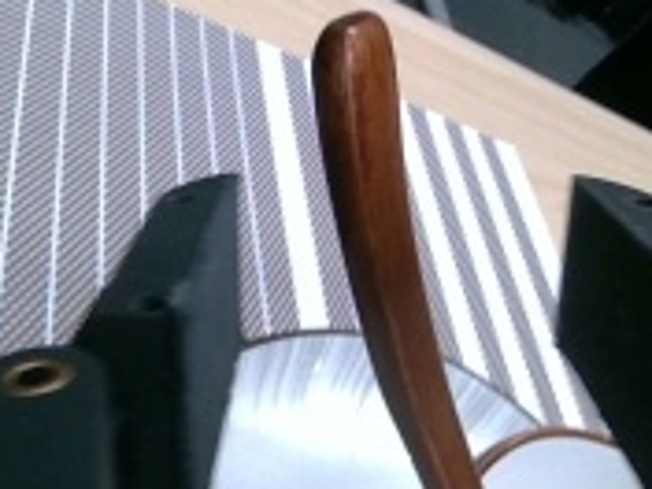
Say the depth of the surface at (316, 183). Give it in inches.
11.5 in or so.
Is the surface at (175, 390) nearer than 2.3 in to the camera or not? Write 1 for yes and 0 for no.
0
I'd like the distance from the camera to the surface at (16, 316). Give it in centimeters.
The depth is 19.5 cm.
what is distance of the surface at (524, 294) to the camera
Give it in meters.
It's 0.331 m away.
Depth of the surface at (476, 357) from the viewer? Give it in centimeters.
Somewhere near 29.0 cm.
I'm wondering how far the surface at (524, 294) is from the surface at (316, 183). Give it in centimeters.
I get 10.3 cm.
